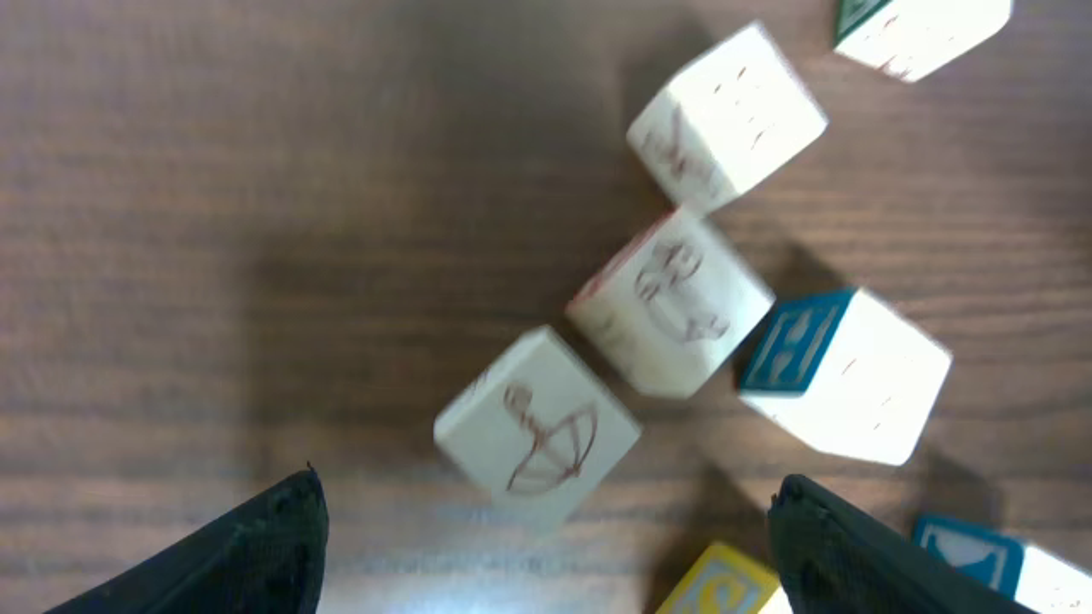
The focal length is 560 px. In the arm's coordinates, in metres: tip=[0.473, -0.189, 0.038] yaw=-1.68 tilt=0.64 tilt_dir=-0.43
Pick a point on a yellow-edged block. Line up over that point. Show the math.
Yellow-edged block: pixel (726, 587)
Where the gripper would land: (528, 490)
Error right in the image ≈ 0.050 m
Error up in the image ≈ -0.026 m
Image right, in the arm's axes = (cos(yaw), sin(yaw)) = (cos(-1.68), sin(-1.68)) = (-0.109, -0.994)
Image up, in the arm's axes = (-sin(yaw), cos(yaw)) = (0.994, -0.109)
Move = error right · image right + error up · image up = 0.050 · (-0.109, -0.994) + (-0.026) · (0.994, -0.109) = (-0.031, -0.047) m
New position = tip + move = (0.473, -0.189) + (-0.031, -0.047) = (0.442, -0.236) m
Distance to move = √((-0.031)² + (-0.047)²) = 0.056 m
Lined up already (within 0.02 m)? 0.056 ≥ 0.02, so no
